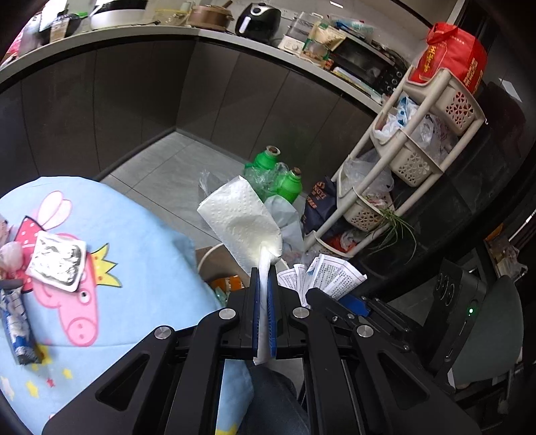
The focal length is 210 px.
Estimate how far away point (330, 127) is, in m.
0.999
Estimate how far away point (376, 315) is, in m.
0.177
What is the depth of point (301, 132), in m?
1.080
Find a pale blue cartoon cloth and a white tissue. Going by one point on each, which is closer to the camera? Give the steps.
Pale blue cartoon cloth: at (140, 283), depth ≈ 20.5 cm
White tissue: at (235, 213), depth ≈ 14.4 cm
Compare the depths: 14.4 < 20.5
Closer: white tissue
